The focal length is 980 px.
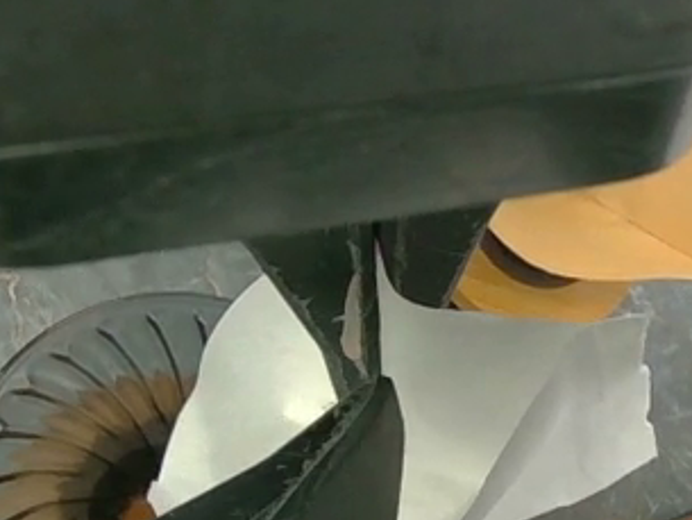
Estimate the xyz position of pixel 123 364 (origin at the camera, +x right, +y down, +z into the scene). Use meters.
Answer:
(-0.066, 0.033, 0.324)

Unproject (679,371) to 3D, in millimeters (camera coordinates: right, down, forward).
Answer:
(204, 68, 575)

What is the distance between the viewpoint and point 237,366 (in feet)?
0.70

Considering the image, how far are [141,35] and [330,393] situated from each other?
168mm

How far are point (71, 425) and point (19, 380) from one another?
0.100 feet

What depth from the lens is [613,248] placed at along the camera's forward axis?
1.143ft

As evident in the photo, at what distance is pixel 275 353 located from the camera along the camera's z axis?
20.9cm

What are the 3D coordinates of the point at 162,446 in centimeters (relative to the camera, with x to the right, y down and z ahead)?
(-5.9, 6.3, 35.0)

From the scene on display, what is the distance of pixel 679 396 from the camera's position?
568mm

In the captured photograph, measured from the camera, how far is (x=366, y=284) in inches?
5.95

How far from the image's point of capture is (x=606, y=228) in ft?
1.20

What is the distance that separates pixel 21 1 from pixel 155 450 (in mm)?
327

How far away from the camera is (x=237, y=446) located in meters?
0.21

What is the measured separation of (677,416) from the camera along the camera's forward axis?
56.0cm

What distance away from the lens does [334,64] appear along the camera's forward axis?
4.1 cm
